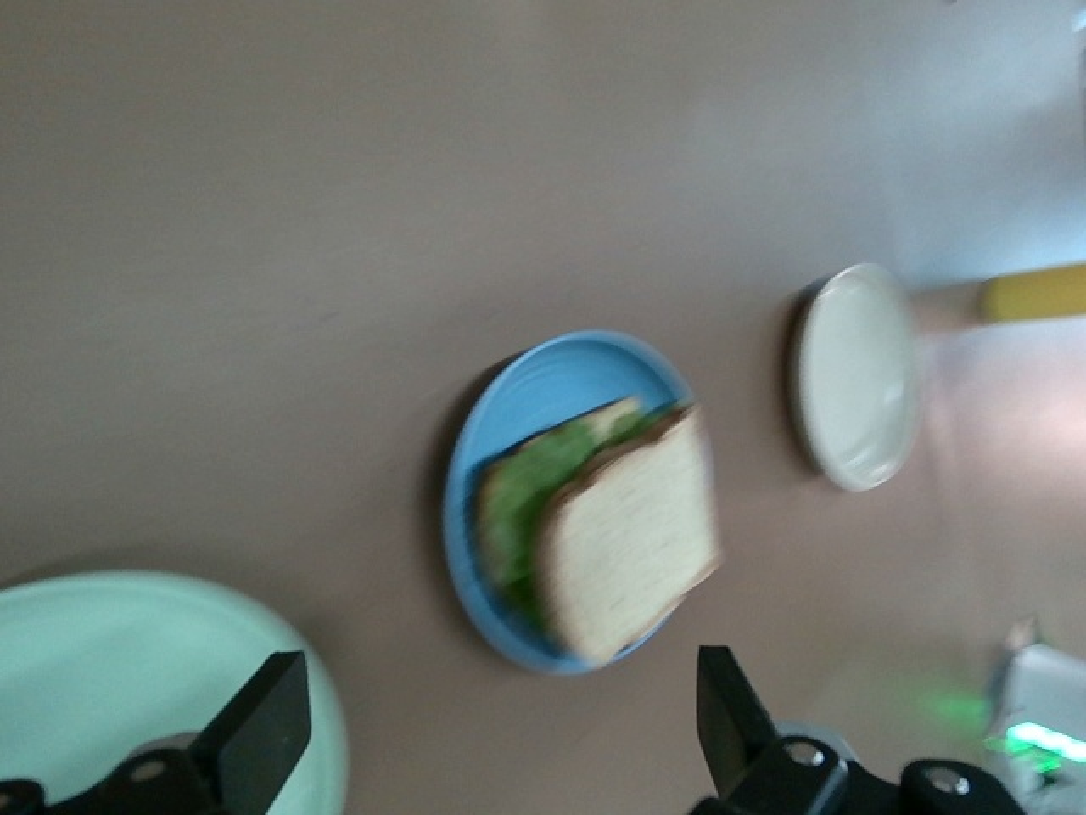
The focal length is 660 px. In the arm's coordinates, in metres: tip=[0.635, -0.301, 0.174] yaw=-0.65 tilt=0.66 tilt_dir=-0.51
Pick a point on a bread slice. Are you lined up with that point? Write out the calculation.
Bread slice: pixel (628, 539)
Where the gripper would land if it went straight down: (291, 551)
Error right in the picture ~ 0.180 m
Error up in the picture ~ -0.012 m
Picture right, in the arm's axes = (cos(yaw), sin(yaw)) = (cos(-0.65), sin(-0.65)) = (0.796, -0.605)
Picture up, in the arm's axes = (-sin(yaw), cos(yaw)) = (0.605, 0.796)
Move = error right * picture right + error up * picture up = 0.180 * (0.796, -0.605) + (-0.012) * (0.605, 0.796) = (0.136, -0.118) m
Target = tip + move = (0.635, -0.301) + (0.136, -0.118) = (0.771, -0.419) m
Distance to move = sqrt(0.136**2 + (-0.118)**2) = 0.180 m
Lined up (within 0.02 m)? 0.180 >= 0.02, so no
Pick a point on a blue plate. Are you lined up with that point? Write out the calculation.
Blue plate: pixel (579, 372)
Where the gripper would land if it went straight down: (291, 551)
Error right in the picture ~ 0.172 m
Error up in the picture ~ 0.087 m
Picture right, in the arm's axes = (cos(yaw), sin(yaw)) = (cos(-0.65), sin(-0.65)) = (0.796, -0.605)
Picture up, in the arm's axes = (-sin(yaw), cos(yaw)) = (0.605, 0.796)
Move = error right * picture right + error up * picture up = 0.172 * (0.796, -0.605) + 0.087 * (0.605, 0.796) = (0.190, -0.035) m
Target = tip + move = (0.635, -0.301) + (0.190, -0.035) = (0.825, -0.336) m
Distance to move = sqrt(0.190**2 + (-0.035)**2) = 0.193 m
Lined up (within 0.02 m)? 0.193 >= 0.02, so no
